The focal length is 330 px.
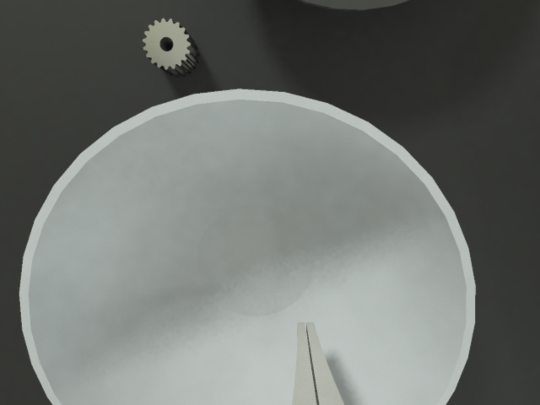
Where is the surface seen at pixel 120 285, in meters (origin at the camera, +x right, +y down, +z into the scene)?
(-0.070, 0.039, 0.152)

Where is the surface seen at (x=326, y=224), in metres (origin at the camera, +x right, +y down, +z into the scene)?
(0.029, 0.011, 0.166)

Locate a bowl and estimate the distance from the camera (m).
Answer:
(244,257), 0.172 m

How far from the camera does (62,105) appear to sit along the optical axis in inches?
6.37

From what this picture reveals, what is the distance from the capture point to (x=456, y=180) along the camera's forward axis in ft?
0.552

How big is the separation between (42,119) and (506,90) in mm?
230

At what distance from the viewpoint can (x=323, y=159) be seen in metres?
0.140

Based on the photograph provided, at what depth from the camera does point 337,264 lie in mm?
170

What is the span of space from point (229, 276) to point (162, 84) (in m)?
0.103

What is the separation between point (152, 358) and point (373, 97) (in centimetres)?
16.6

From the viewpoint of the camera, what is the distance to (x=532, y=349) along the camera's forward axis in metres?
0.186

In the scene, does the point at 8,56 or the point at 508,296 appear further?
the point at 508,296

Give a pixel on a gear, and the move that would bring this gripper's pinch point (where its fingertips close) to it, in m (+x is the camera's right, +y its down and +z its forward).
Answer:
[164, 42], offset (-0.062, -0.124, 0.003)

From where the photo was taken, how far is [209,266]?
0.173 metres

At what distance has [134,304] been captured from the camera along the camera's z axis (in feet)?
0.517

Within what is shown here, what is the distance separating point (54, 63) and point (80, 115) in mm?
26

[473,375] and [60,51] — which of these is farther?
[473,375]

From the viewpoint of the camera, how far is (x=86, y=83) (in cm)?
16.0
